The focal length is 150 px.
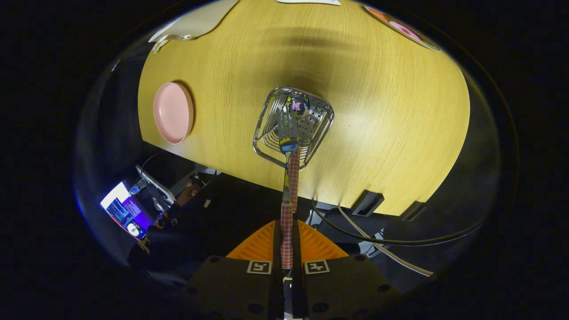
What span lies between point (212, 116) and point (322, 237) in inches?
13.03

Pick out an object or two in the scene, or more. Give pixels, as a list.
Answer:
- lit screen [124,211]
- small dark round sticker [297,106]

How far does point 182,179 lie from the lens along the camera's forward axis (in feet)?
3.663

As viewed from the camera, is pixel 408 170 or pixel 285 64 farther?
pixel 408 170

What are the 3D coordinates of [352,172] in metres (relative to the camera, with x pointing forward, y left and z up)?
(0.273, -0.129, -0.015)

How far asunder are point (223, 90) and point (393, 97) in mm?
323

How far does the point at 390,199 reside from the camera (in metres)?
0.284

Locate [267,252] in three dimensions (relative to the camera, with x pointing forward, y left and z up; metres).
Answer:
(0.082, 0.014, -0.068)

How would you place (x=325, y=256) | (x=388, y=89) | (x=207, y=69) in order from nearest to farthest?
(x=325, y=256)
(x=388, y=89)
(x=207, y=69)

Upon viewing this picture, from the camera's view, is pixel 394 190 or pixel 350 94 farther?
pixel 394 190

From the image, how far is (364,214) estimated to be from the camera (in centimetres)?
30.7

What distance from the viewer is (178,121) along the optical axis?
1.006ft

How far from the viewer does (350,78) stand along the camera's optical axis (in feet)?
0.587

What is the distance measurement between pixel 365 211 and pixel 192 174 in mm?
1369

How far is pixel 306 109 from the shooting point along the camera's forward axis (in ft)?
0.653

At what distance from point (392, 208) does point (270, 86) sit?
1.409 ft

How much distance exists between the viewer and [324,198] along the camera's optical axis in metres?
0.331

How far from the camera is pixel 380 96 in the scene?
181 millimetres
